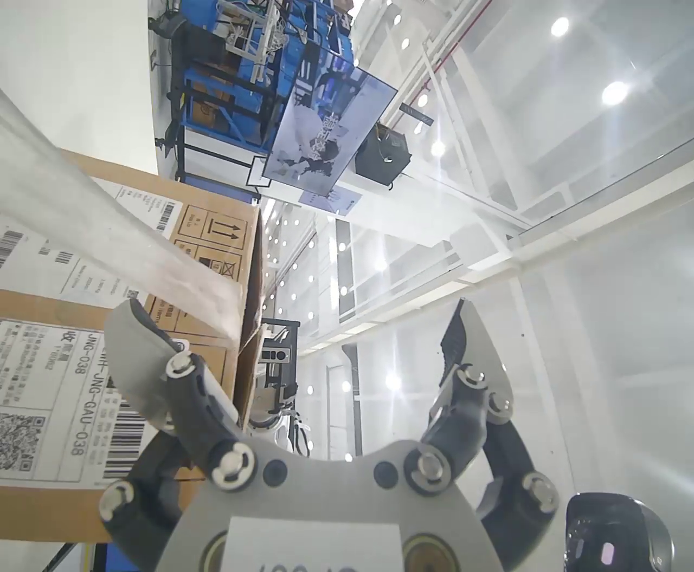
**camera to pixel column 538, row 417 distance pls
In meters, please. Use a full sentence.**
Pixel column 538, row 417 is at a depth of 3.80 m.

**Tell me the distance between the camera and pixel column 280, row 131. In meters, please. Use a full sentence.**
Pixel column 280, row 131 has a depth from the camera of 2.43 m.

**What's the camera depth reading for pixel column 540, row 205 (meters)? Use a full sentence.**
The photo places pixel column 540, row 205 at a depth of 3.67 m.

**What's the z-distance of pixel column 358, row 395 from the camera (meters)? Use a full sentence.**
The distance from the camera to pixel column 358, row 395 is 5.45 m.

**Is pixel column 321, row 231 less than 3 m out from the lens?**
No.

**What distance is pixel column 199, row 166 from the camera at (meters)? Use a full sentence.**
In camera coordinates, pixel column 199, row 166 has a depth of 3.38 m.

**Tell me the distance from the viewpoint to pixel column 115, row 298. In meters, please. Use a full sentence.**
In camera coordinates, pixel column 115, row 298 has a depth of 0.15 m.

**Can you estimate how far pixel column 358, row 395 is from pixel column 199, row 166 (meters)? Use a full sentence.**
The vector from pixel column 199, row 166 to pixel column 358, row 395 has a length of 4.96 m.

